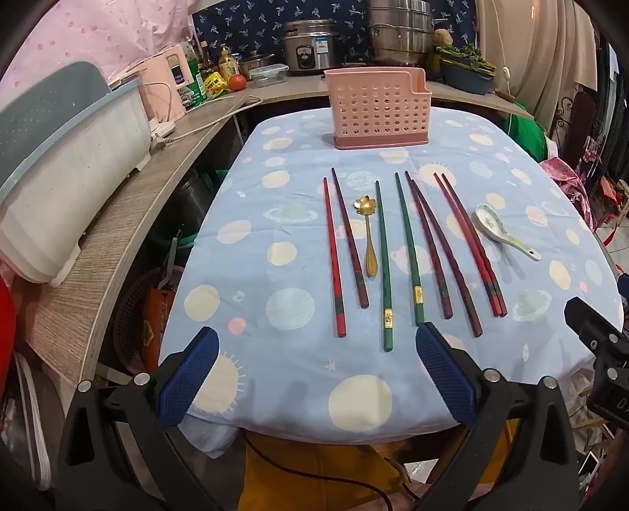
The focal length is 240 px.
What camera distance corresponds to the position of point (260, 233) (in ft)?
0.99

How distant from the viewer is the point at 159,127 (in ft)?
1.53

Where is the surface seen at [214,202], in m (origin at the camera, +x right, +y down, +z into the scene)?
(-0.165, -0.085, 0.364)

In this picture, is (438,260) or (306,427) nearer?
(306,427)

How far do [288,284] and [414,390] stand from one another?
0.527 feet

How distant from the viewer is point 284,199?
33.7 cm

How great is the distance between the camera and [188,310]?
0.797 feet

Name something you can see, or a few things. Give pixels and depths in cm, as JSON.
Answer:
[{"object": "wooden counter", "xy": [117, 219], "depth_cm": 26.9}, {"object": "pink perforated utensil holder", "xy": [378, 107], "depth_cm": 34.4}, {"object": "white ceramic spoon", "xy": [503, 232], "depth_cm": 24.0}, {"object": "rice cooker", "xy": [310, 47], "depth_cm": 67.4}, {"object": "gold flower spoon", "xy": [369, 235], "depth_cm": 27.6}, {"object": "blue planet-print cloth", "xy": [274, 353], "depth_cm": 20.5}]

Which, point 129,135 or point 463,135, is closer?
point 129,135

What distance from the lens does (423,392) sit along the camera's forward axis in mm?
164

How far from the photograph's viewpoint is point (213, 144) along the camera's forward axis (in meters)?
0.68

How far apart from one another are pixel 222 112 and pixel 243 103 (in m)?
0.12

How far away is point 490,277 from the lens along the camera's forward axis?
21.2cm

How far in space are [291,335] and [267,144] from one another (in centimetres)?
41.2

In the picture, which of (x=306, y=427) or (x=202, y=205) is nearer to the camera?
(x=306, y=427)

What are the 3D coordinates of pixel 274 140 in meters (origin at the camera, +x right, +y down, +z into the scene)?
(-0.090, -0.249, 0.479)

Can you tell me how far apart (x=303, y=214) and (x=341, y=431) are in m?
0.25

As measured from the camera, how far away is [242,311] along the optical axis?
235mm
